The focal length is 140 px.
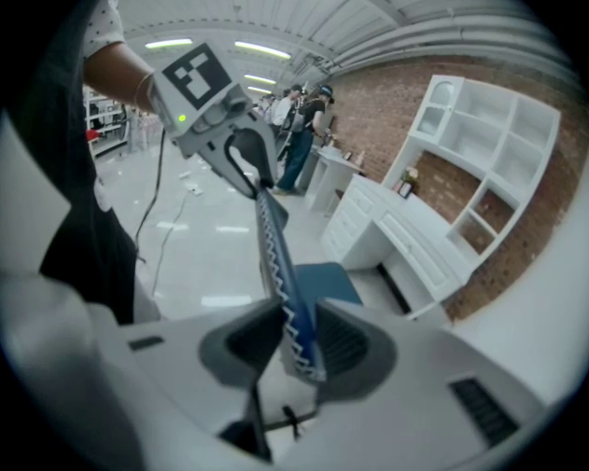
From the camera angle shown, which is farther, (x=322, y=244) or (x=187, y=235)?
(x=322, y=244)

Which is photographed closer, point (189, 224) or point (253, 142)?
point (253, 142)

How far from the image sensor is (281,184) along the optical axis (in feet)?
6.836

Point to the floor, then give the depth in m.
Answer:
[192,247], 0.970 m

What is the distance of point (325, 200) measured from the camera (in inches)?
74.74

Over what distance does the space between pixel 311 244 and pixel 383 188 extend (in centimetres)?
86.9

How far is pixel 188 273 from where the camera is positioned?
0.821m

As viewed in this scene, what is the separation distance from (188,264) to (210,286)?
0.253 meters

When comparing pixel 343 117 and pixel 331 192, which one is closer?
pixel 331 192

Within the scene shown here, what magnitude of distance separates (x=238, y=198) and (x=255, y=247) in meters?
0.801

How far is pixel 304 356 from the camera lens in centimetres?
8.7

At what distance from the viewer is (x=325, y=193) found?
1.823 meters

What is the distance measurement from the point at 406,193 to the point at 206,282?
182.3cm

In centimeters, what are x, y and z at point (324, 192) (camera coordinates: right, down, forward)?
(40.2, -57.9, 181.0)

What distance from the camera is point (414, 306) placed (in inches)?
39.43

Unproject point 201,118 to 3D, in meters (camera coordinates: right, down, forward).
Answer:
(-0.102, -0.126, 0.108)

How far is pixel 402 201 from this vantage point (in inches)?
38.05

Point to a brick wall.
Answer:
(389, 98)

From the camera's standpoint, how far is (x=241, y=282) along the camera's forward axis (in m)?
0.915
